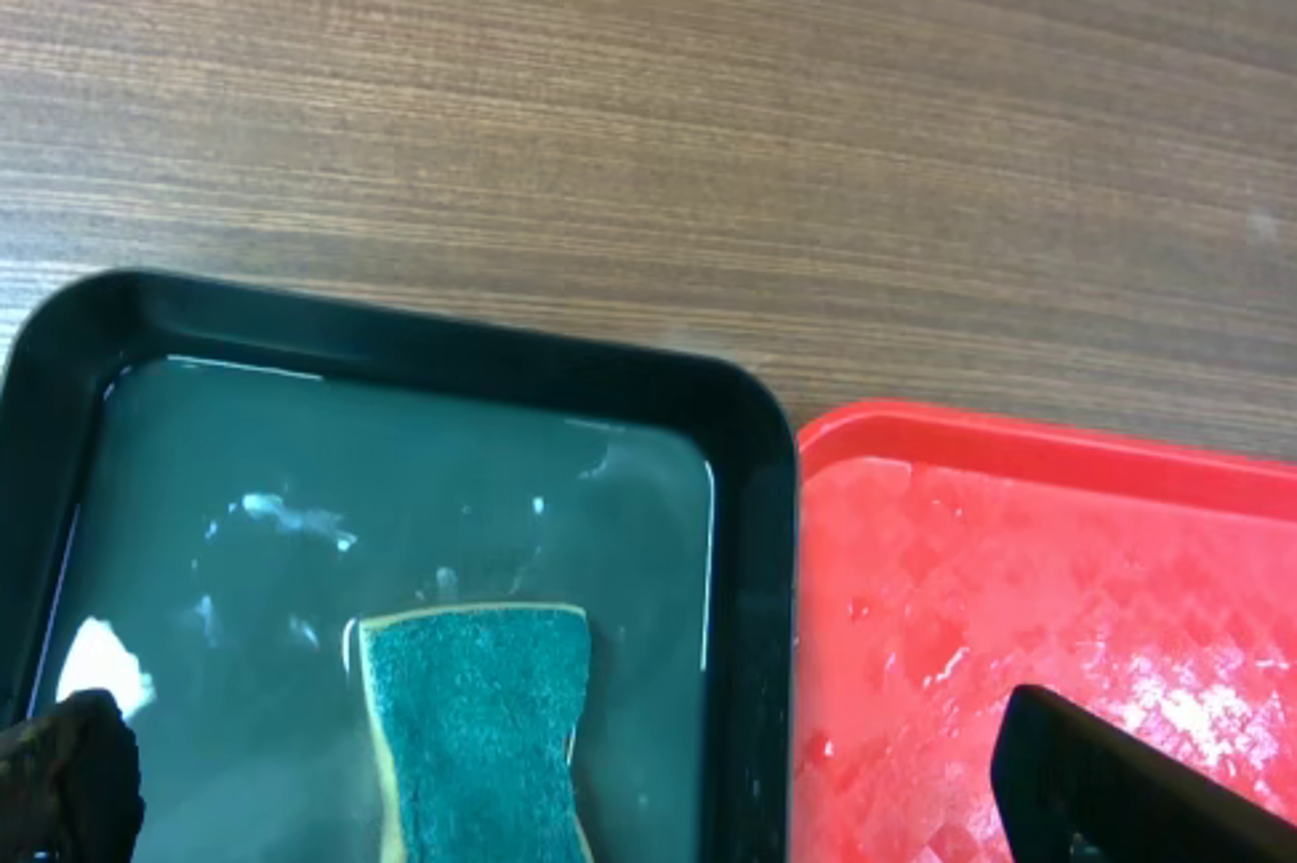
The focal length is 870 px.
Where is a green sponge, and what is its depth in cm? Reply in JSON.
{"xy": [472, 667], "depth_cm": 20.1}
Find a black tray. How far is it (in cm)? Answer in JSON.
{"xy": [129, 318], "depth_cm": 21.3}
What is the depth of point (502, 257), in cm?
26.4
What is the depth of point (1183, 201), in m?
0.320
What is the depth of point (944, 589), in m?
0.260
